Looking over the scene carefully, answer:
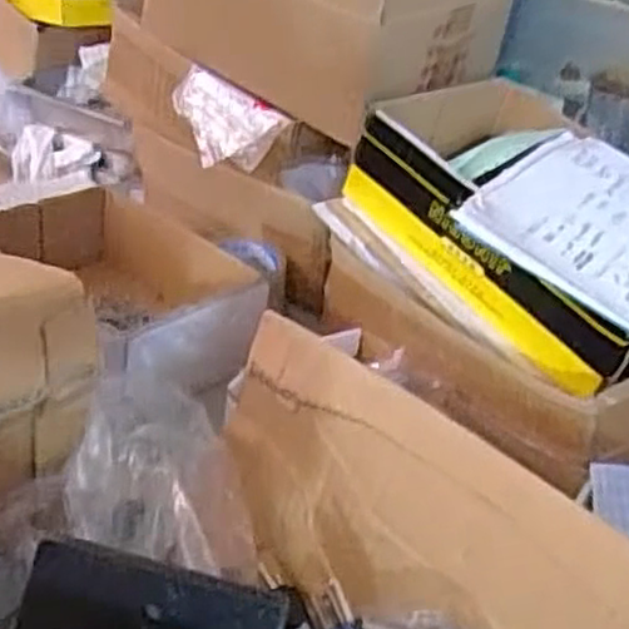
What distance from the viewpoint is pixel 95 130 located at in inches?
47.65

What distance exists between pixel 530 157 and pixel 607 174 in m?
0.068

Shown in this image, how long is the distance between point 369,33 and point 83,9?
2.134 feet

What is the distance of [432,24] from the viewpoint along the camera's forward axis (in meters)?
0.809

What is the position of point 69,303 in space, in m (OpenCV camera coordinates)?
(-0.138, -0.008, 0.511)

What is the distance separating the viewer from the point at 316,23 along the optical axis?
81.9 cm

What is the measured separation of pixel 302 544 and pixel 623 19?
1.978ft

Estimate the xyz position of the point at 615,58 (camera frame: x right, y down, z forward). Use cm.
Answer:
(30.1, -25.8, 88.0)

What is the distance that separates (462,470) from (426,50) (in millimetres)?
469

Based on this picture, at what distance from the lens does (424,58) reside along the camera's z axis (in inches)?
32.62

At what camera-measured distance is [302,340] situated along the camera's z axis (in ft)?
1.841

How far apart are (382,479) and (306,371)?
78 millimetres

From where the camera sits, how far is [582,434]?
0.659 meters

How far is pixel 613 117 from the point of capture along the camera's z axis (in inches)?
35.15

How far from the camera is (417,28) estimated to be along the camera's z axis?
79.3cm

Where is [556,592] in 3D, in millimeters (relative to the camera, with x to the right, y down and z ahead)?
(118, 132, 464)

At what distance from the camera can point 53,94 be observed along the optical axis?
50.24 inches
